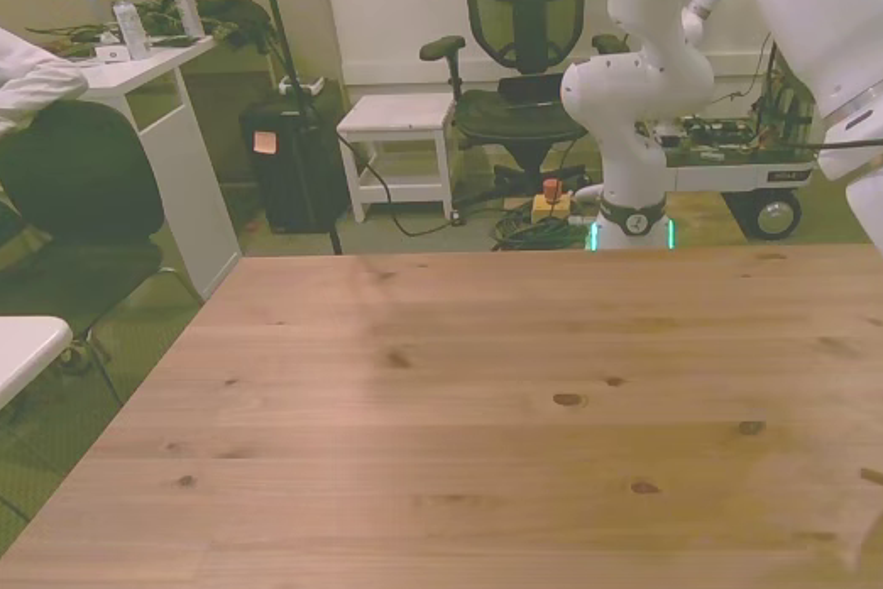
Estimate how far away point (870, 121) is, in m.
0.474
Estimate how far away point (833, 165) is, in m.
0.488
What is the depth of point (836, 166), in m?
0.486
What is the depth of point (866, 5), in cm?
48.7
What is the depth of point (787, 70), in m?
0.581
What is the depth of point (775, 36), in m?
0.538
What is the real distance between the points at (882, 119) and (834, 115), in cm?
6.3
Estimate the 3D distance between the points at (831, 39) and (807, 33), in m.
0.019
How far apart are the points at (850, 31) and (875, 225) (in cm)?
14.6
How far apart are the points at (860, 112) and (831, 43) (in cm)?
5.6
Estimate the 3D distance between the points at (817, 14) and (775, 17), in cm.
3.6
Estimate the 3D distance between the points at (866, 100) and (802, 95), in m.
0.098
